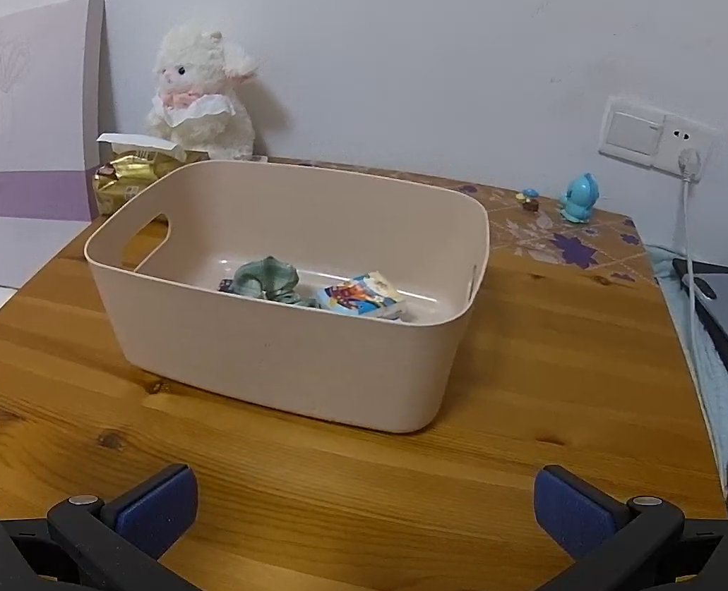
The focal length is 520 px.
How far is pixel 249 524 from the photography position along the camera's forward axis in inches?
12.70

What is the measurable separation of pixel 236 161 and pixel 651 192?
61.3 cm

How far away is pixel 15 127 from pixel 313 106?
549 mm

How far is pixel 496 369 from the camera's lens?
0.456 metres

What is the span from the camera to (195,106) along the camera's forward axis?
0.666 meters

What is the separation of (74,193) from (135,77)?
0.730ft

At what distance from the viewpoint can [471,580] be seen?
0.968ft

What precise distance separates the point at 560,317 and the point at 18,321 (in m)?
0.577

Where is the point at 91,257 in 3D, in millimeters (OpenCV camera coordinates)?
(-209, -33, 369)

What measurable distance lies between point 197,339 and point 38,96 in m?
0.696

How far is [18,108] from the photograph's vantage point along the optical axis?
2.473 ft

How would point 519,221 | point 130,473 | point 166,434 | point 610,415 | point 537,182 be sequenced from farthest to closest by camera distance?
1. point 537,182
2. point 519,221
3. point 610,415
4. point 166,434
5. point 130,473

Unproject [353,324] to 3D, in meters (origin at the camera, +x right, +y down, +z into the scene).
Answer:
(-0.006, 0.017, 0.315)

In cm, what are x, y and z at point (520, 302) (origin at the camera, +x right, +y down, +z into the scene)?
(16.4, 0.5, 54.2)

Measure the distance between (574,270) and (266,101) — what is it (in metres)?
0.516

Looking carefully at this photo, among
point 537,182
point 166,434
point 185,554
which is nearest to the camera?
point 185,554

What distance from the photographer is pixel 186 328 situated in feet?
1.173

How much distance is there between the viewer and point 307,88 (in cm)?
75.6

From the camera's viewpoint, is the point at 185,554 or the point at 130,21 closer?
the point at 185,554

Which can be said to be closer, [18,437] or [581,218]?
[18,437]

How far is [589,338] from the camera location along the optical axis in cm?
49.8

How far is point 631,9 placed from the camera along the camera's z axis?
0.584 m

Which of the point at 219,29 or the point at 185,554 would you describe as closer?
the point at 185,554
